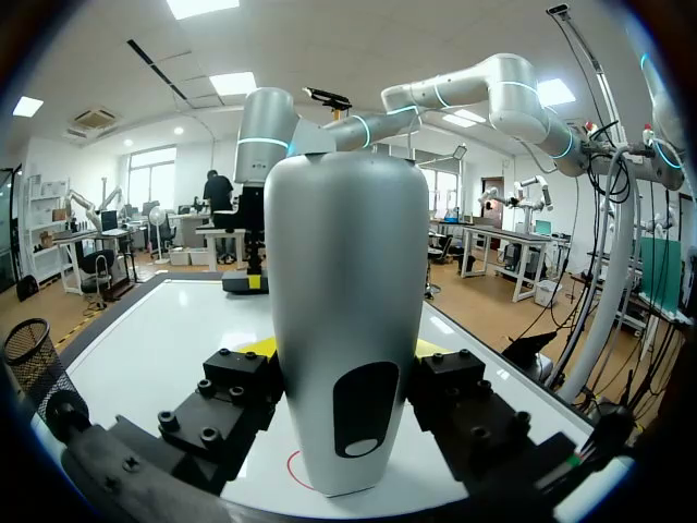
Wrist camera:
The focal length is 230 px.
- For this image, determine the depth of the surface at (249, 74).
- around 2006 millimetres
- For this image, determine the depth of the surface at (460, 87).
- around 387 millimetres
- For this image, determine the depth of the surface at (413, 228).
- around 69 millimetres
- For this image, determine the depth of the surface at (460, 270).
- around 3319 millimetres
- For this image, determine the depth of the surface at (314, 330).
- around 68 millimetres
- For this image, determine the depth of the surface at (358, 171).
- around 61 millimetres
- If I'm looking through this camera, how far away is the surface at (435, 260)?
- around 3928 millimetres
